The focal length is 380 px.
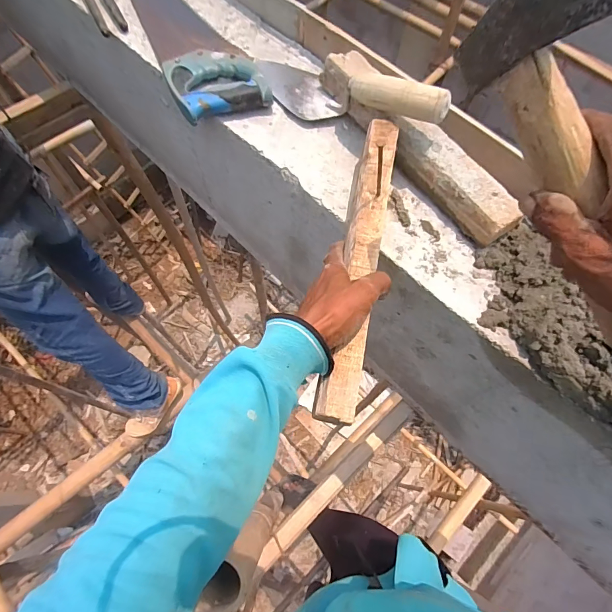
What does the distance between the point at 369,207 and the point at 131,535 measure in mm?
373

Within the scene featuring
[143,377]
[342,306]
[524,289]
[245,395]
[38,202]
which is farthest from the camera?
[143,377]

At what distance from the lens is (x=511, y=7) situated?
8.92 inches

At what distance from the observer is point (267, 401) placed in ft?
0.97

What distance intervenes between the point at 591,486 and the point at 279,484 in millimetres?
999

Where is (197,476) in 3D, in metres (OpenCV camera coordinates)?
(-0.077, 0.123, 0.257)

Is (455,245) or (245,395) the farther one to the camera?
(455,245)

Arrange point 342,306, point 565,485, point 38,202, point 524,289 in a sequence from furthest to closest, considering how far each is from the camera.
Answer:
point 38,202 > point 565,485 > point 524,289 > point 342,306

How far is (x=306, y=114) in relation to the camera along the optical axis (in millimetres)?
549

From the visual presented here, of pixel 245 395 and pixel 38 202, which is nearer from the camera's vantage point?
pixel 245 395

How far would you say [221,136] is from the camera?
0.58 metres

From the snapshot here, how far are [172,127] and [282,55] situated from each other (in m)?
0.23

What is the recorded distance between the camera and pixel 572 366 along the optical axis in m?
0.39

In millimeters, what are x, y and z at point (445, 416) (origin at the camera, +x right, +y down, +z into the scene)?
(236, 192, 632)

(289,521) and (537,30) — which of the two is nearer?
(537,30)

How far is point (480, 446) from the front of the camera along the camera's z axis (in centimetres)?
61.3

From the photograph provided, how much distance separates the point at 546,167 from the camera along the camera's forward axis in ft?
0.82

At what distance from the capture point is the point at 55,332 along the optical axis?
1.01 metres

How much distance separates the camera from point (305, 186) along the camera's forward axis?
51.2 centimetres

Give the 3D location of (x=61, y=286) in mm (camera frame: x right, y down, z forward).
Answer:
(-671, -48, 1019)

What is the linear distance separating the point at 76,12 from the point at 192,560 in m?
0.84

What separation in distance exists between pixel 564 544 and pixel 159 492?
70.1 centimetres

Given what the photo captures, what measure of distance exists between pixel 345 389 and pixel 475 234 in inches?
10.41
